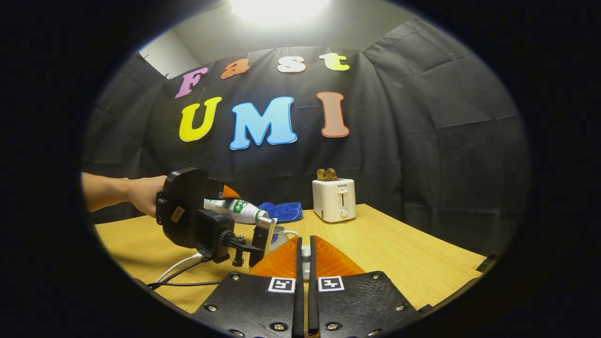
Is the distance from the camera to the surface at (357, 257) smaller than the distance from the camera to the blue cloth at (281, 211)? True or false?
true
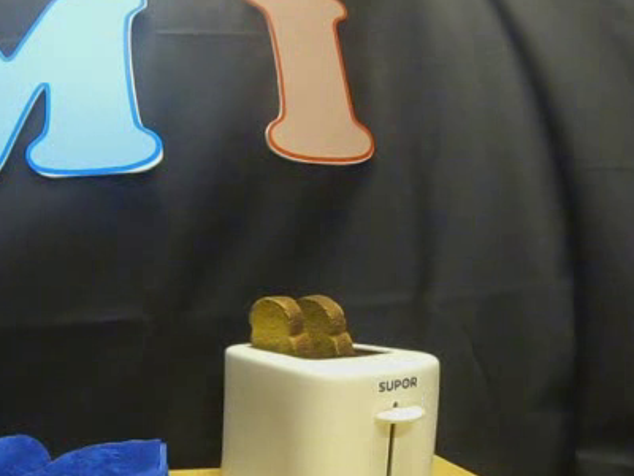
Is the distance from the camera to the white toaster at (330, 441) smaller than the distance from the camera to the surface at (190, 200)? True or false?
true
